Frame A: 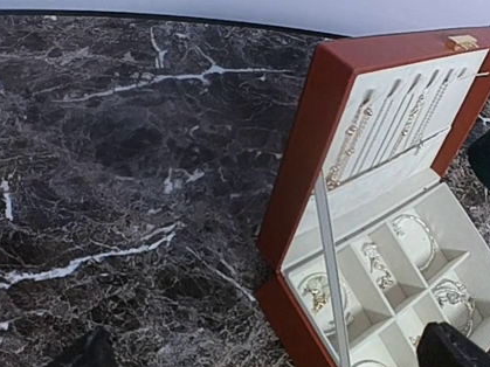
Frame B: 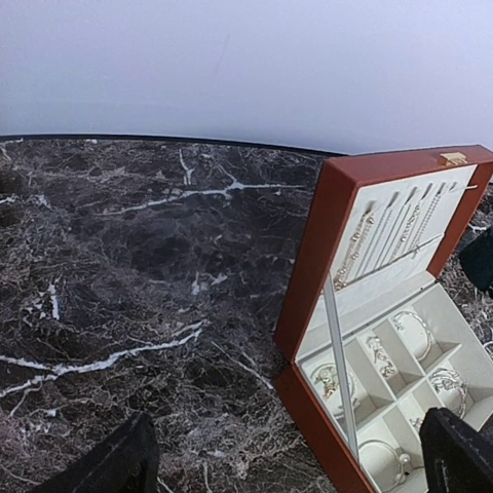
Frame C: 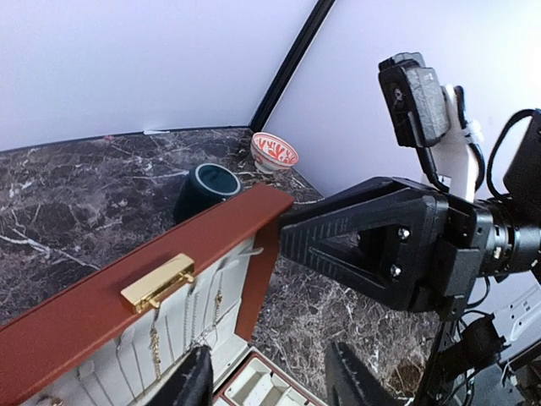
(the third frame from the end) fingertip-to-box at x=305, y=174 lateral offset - Right 23 mm.
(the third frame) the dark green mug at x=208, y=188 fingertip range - 308 mm.
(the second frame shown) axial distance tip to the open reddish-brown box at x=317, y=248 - 138 mm.
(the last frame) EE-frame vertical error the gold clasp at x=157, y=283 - Up 21 mm.
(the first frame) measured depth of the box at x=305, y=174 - 230 mm.
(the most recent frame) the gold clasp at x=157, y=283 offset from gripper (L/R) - Left 41 mm.
